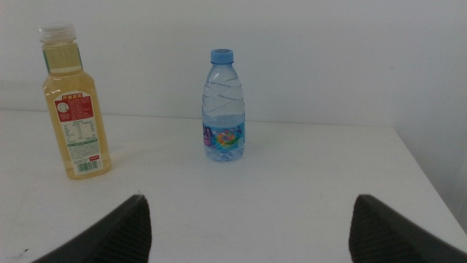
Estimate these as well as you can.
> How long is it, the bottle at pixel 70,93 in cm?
Probably 20.5 cm.
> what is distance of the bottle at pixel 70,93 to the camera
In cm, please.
It's about 40.9 cm away.
